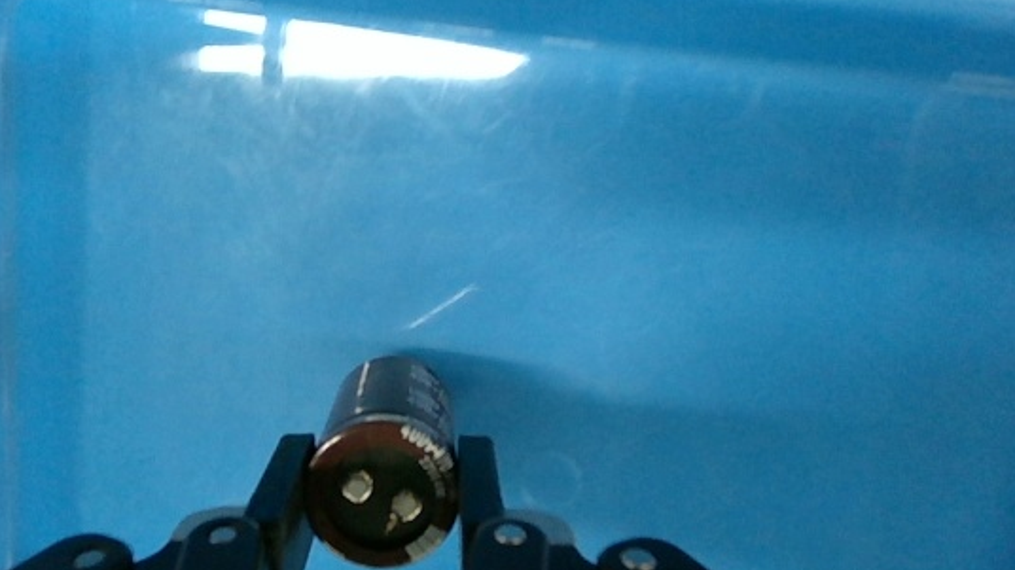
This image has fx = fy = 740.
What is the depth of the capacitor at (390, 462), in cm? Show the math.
Real size ~ 2.8 cm
Edges: (309, 462), (455, 462)
Size in the image = 455 - 309 = 146 px
Depth = focal length * real size / size in the image = 740 * 2.8 / 146 = 14.2 cm
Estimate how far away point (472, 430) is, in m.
0.191
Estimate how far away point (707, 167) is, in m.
0.163
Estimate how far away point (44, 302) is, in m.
0.221
